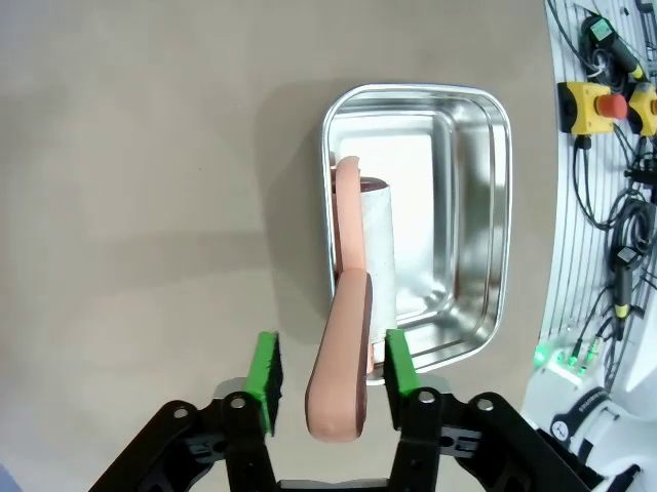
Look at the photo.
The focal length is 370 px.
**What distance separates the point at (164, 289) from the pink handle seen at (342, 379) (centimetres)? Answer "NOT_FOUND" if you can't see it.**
About 16.7 cm.

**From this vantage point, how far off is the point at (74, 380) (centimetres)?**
It's 23.1 cm away.

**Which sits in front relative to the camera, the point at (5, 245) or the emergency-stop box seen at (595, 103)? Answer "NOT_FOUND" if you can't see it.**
Pretty sure it's the point at (5, 245).

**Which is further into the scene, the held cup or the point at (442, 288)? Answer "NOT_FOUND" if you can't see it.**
NOT_FOUND

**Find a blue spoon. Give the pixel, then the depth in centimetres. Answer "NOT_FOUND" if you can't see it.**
NOT_FOUND

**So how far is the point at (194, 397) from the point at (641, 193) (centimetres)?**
Around 83.7 cm.

